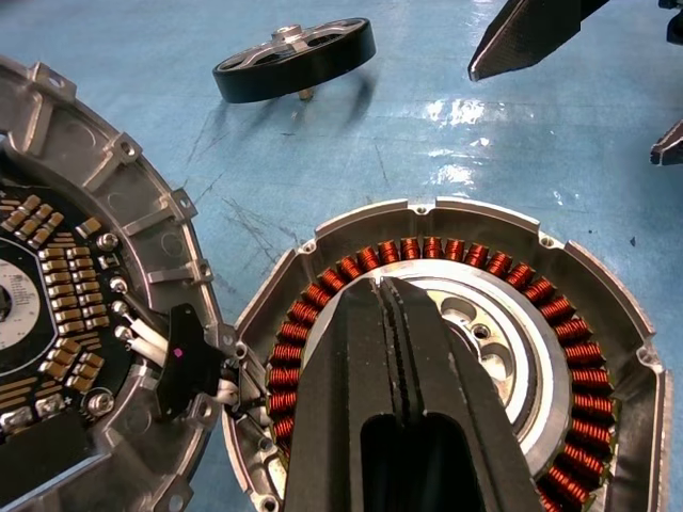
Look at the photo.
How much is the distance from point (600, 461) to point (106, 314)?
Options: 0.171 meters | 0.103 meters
0.103 meters

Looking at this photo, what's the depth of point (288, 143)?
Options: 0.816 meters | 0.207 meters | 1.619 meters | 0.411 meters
0.207 meters

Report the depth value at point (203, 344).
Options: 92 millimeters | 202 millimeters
92 millimeters

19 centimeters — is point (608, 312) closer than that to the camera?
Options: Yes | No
Yes

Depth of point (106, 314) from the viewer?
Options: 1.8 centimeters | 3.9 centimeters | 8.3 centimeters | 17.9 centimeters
8.3 centimeters

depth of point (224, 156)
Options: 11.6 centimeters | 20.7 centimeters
20.7 centimeters

